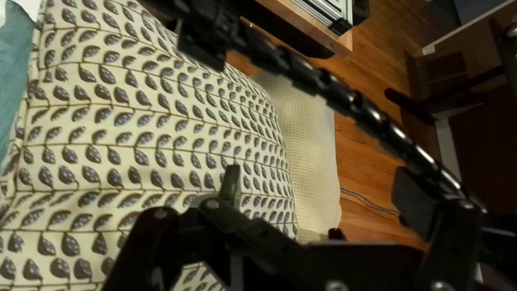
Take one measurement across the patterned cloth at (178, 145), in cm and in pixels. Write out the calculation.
Real size ~ 37.5 cm
Edge pixels: (9, 145), (284, 145)
Size in pixels = 284 - 9 = 275 px
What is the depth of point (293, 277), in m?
0.072
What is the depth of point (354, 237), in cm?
156.7
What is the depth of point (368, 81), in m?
2.120
